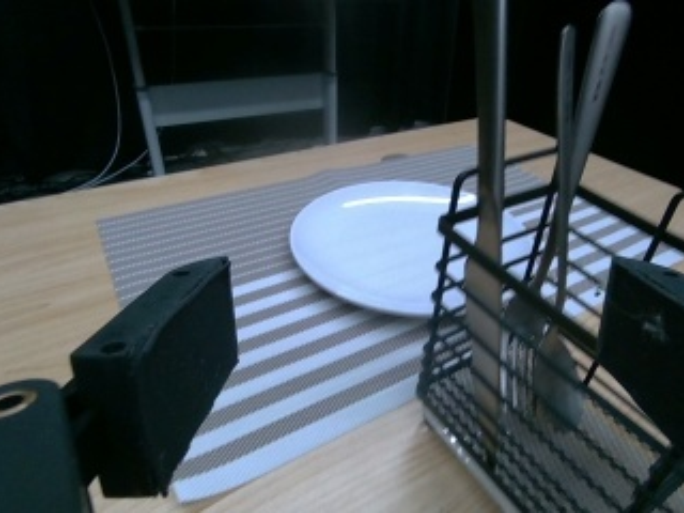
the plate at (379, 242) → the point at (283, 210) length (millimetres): 107
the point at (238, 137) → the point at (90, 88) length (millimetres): 638
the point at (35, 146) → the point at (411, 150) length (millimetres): 1770
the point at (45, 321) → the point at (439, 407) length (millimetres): 261
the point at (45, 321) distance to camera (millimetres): 318
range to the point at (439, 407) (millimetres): 241
